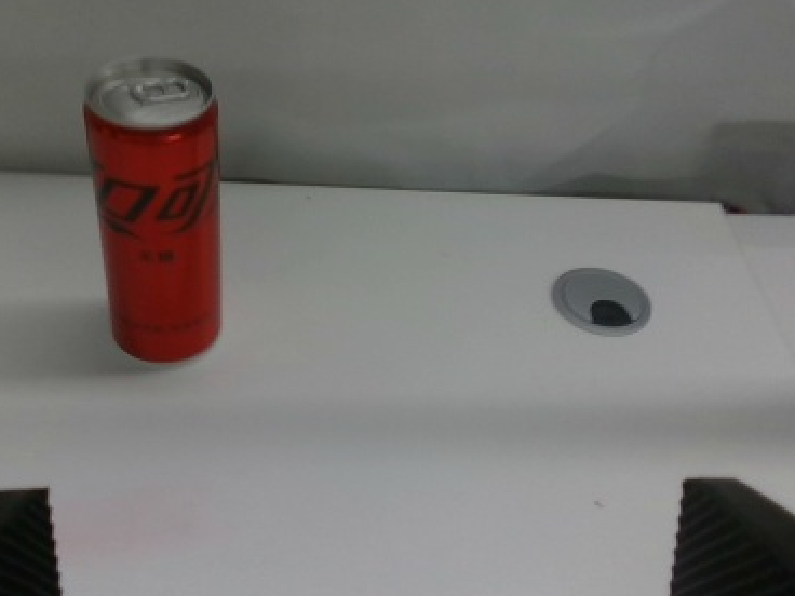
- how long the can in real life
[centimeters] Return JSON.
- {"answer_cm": 15.1}
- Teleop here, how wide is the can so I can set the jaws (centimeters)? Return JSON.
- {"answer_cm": 5.4}
